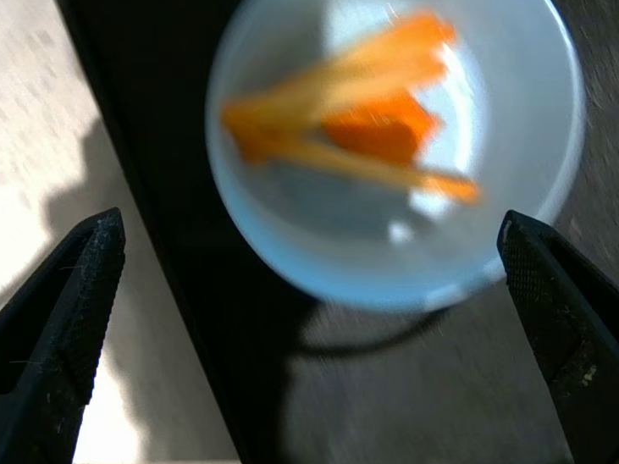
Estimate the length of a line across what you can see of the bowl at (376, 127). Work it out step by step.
True size ≈ 12.6 cm
Edges: (206, 127), (583, 127)
Size in the image = 583 - 206 = 377 px
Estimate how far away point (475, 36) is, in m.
0.202
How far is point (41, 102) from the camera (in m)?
0.224
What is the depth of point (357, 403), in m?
0.258
